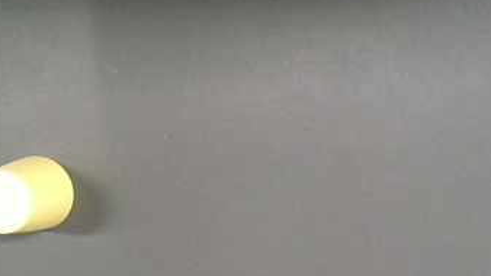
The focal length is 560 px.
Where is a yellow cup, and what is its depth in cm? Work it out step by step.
Location: (23, 196)
Edges: (9, 162), (32, 230)
Span in pixels = √((32 - 9)² + (230 - 162)²) = 72 px
True span ≈ 6.4 cm
Distance from the camera = focal length · true span / span in pixels = 560 · 6.4 / 72 = 49.8 cm
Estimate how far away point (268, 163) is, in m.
0.573
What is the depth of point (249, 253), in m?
0.585
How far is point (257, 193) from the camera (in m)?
0.577
